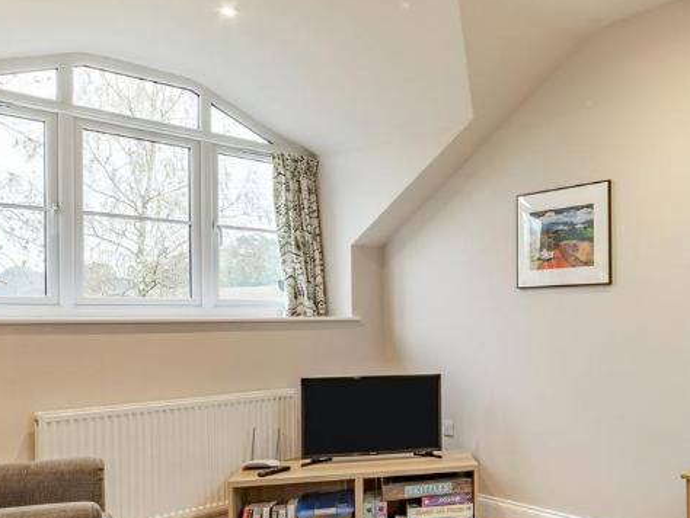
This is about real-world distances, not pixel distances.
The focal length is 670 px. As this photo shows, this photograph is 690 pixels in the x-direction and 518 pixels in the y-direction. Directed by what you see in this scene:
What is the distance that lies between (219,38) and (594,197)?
2067 millimetres

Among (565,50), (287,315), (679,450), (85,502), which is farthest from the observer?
(287,315)

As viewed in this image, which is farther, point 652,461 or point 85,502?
point 652,461

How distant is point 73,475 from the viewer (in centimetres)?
242

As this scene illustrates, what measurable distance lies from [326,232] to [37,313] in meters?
1.75

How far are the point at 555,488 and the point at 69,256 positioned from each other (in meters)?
2.81

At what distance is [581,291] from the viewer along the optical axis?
129 inches

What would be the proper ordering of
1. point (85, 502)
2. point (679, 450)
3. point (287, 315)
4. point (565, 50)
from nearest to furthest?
point (85, 502) → point (679, 450) → point (565, 50) → point (287, 315)

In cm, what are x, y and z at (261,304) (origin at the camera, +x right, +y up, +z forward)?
(-50, -31, 436)

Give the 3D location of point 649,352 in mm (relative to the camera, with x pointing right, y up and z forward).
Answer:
(1448, -444, 2934)

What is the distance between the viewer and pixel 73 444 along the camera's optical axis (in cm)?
322

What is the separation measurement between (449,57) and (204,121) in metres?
1.64

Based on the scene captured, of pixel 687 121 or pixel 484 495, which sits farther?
pixel 484 495

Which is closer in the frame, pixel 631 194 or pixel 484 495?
pixel 631 194

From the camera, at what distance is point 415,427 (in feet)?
12.0

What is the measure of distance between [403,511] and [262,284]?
1.70 metres

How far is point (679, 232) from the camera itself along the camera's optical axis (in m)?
2.87

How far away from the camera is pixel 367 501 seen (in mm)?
3473

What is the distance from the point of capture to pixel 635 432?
2959mm

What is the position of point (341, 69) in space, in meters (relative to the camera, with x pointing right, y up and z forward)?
(0.01, 0.98, 3.64)

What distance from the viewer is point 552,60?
3449 millimetres

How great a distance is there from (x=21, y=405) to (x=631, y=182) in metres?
3.01

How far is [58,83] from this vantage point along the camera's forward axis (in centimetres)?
381
